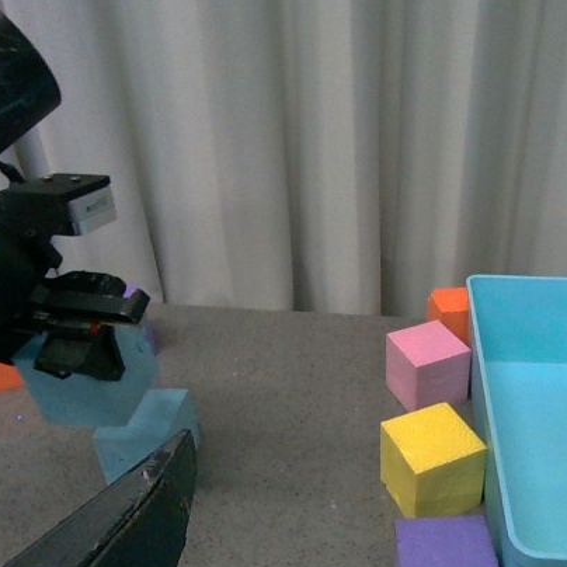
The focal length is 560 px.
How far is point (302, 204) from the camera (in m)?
0.670
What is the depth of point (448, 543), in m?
0.340
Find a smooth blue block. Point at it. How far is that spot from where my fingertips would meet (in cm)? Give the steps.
Where the fingertips would meet: pixel (412, 445), depth ≈ 10.0 cm
Smooth blue block: pixel (166, 411), depth ≈ 43.4 cm
Forward = object depth − fingertip depth = 43.4 − 10.0 = 33.4 cm
Right of the fingertips ≈ -16.5 cm
Down from the fingertips ≈ 4.9 cm
Total distance = √(forward² + right² + down²) = √(33.4² + (-16.5)² + 4.9²) = 37.6 cm
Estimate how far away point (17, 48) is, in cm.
23.8
